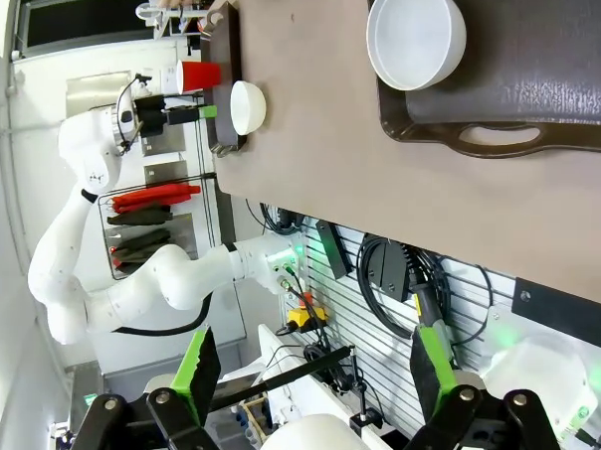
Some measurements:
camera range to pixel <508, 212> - 29.5 cm
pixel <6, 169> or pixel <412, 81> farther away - pixel <6, 169>
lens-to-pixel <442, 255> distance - 56.5 cm
